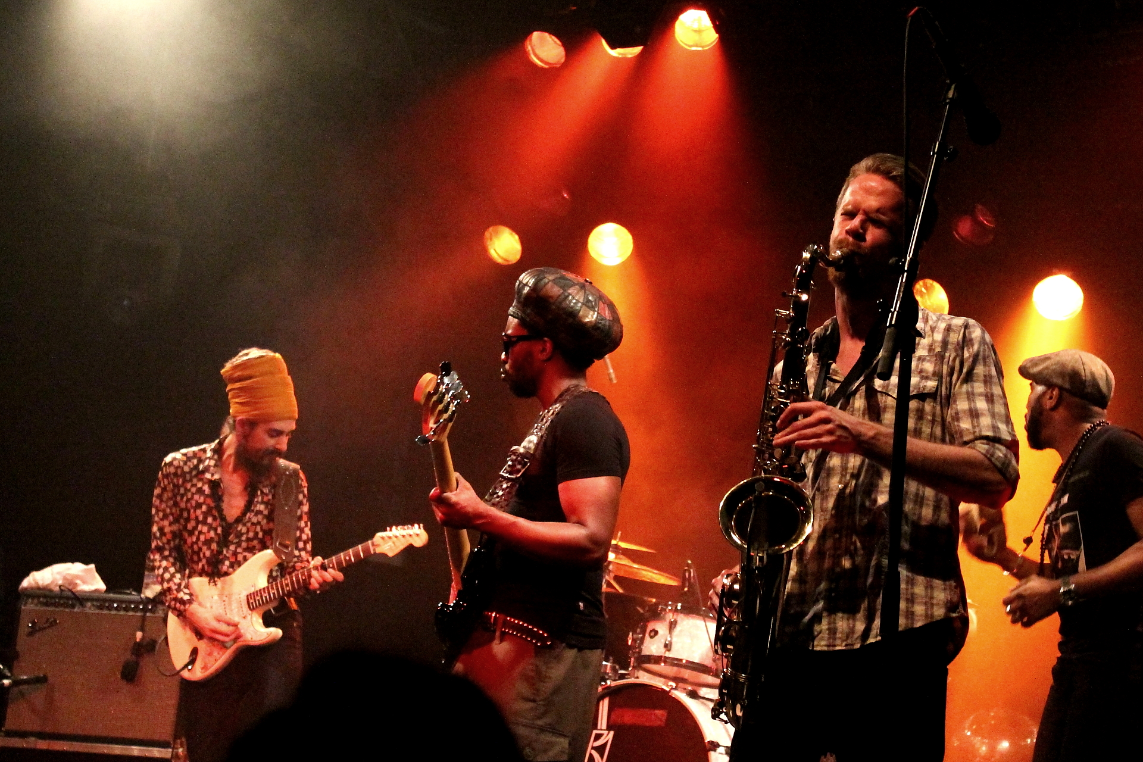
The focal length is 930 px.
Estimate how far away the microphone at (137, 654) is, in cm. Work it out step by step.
Opposite edges: (143, 632), (122, 680)
Real size across the view ≈ 34.8 cm
Size in pixels = √((143 - 122)² + (680 - 632)²) = 52 px
Depth = focal length × real size / size in pixels = 930 × 34.8 / 52 = 622.4 cm
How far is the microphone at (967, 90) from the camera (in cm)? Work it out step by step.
Opposite edges: (923, 7), (991, 143)
Real size across the view ≈ 39.5 cm
Size in pixels = √((991 - 923)² + (143 - 7)²) = 152 px
Depth = focal length × real size / size in pixels = 930 × 39.5 / 152 = 241.7 cm
